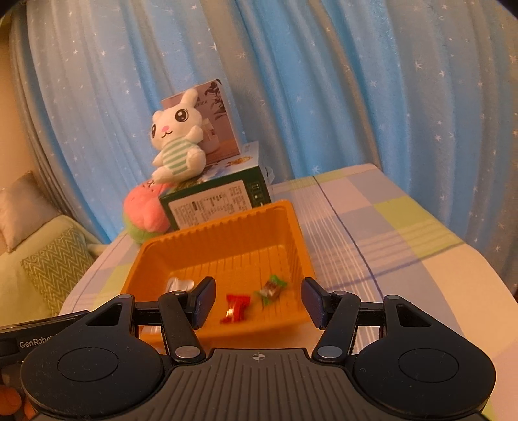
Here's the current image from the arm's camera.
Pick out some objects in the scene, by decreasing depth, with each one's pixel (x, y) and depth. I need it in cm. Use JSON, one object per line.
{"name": "brown cardboard box", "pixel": [219, 142], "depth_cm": 51.6}
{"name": "pink plush toy", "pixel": [144, 218], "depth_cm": 49.5}
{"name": "dark green box", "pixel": [233, 185], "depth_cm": 42.1}
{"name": "white bunny plush toy", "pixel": [176, 131], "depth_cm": 41.8}
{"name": "orange plastic bin", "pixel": [241, 251], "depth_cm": 40.1}
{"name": "green candy packet", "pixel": [272, 289], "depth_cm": 30.8}
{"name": "red snack packet", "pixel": [237, 304], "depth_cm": 29.9}

